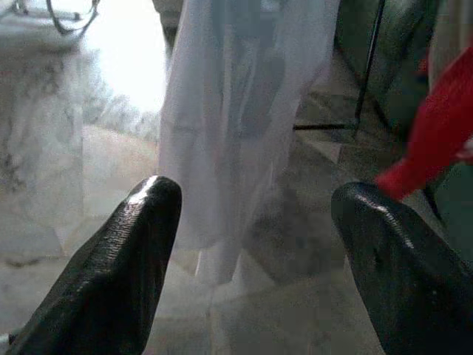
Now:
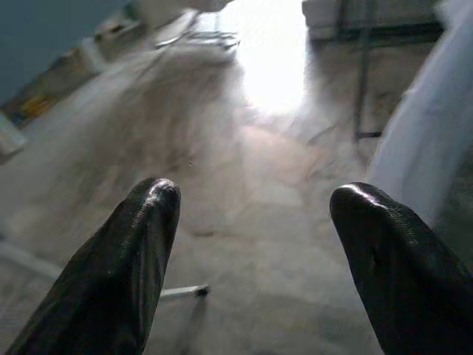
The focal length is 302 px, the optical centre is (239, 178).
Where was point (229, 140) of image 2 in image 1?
[66, 144]
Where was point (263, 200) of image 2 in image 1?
[103, 211]
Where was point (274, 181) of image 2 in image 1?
[117, 188]
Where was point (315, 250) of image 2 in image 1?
hidden
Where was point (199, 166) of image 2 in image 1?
[24, 178]
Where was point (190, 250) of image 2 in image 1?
[6, 285]
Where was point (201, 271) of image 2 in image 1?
[20, 310]
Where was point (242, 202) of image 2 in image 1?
[78, 216]
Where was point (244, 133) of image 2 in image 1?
[85, 134]
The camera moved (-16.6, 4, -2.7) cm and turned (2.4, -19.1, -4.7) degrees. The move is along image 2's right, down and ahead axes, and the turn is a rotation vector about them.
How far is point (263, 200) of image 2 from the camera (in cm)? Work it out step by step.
Match in image 1: (103, 211)
Lens distortion: small
Without the rotation = (103, 211) rotated by (-2.4, 19.1, 4.7) degrees = (209, 214)
Shift in x = 209 − 263 = -54 px
Pixels from centre = 209 − 239 = -30 px
Depth = (focal length × move right − pixels from centre × move ahead) ÷ shift = (302 × (-16.6) − (-30) × (-2.7)) ÷ (-54) = (-5013.2 − 81) ÷ (-54) = -5094.2 ÷ (-54) = 94.3 cm
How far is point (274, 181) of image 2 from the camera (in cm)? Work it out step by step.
Match in image 1: (117, 188)
Lens distortion: small
Without the rotation = (117, 188) rotated by (-2.4, 19.1, 4.7) degrees = (223, 194)
Shift in x = 223 − 274 = -51 px
Pixels from centre = 223 − 239 = -16 px
Depth = (focal length × move right − pixels from centre × move ahead) ÷ shift = (302 × (-16.6) − (-16) × (-2.7)) ÷ (-51) = (-5013.2 − 43.2) ÷ (-51) = -5056.4 ÷ (-51) = 99.1 cm
